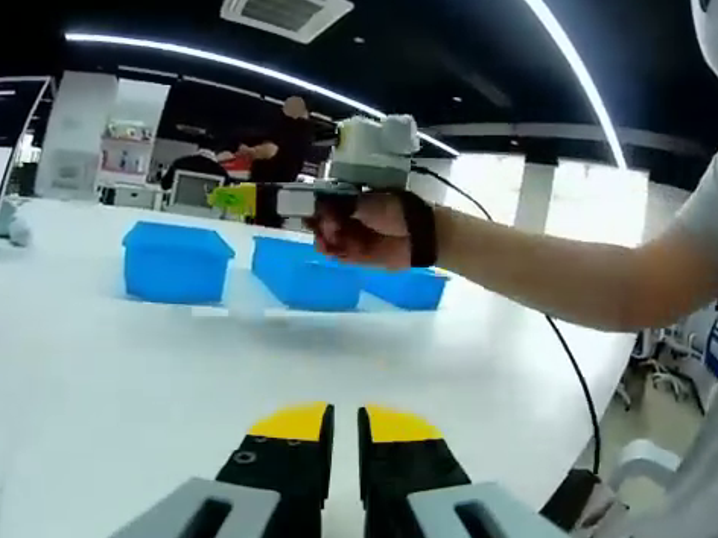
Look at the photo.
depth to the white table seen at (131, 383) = 14.4 cm
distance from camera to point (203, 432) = 13.3 cm
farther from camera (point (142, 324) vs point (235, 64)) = Point (235, 64)
